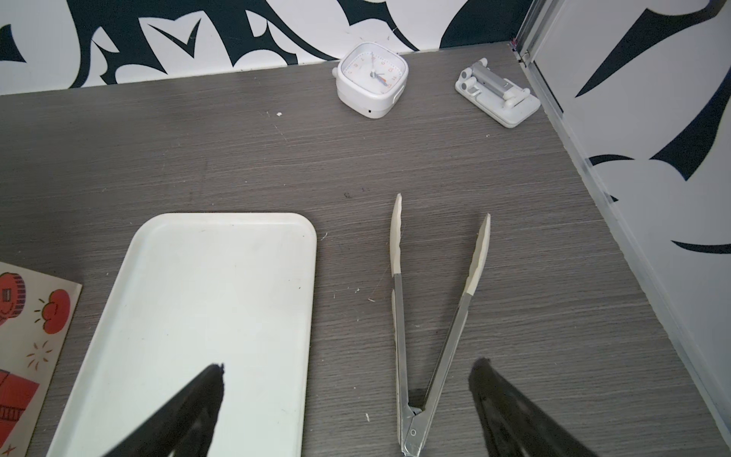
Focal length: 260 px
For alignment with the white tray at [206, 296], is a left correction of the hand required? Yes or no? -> yes
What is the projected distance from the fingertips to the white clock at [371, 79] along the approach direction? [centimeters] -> 34.7 cm
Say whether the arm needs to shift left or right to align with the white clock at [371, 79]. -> right
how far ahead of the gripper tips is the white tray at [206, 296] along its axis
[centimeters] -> 16.1 cm
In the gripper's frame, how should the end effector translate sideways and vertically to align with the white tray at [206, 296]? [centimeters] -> 15.4 cm left and 9.9 cm down
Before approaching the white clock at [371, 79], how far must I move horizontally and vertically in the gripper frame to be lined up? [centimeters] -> 3.6 cm right and 10.4 cm up
